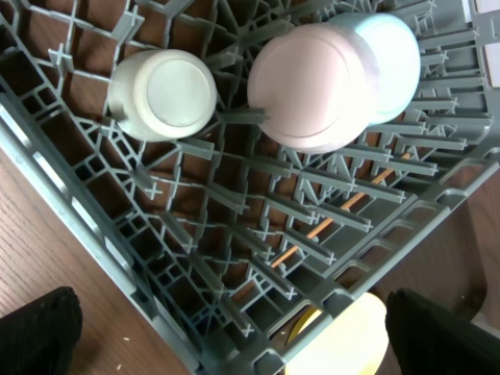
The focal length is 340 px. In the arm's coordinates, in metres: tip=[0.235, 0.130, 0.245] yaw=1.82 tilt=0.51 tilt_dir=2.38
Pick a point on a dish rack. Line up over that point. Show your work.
Dish rack: pixel (241, 232)
Going straight down, the gripper lands at: (114, 177)
Offset right in the image ~ 0.124 m
Offset up in the image ~ -0.065 m
Image right, in the arm's axes = (cos(yaw), sin(yaw)) = (cos(1.82), sin(1.82)) = (-0.247, 0.969)
Image up, in the arm's axes = (-sin(yaw), cos(yaw)) = (-0.969, -0.247)
Move = offset right * image right + offset up * image up = 0.124 * (-0.247, 0.969) + (-0.065) * (-0.969, -0.247) = (0.032, 0.136) m
New position = tip + move = (0.235, 0.130) + (0.032, 0.136) = (0.267, 0.266) m
Distance to move = sqrt(0.032**2 + 0.136**2) = 0.140 m
Lined up to begin with (within 0.02 m)? 0.140 >= 0.02, so no
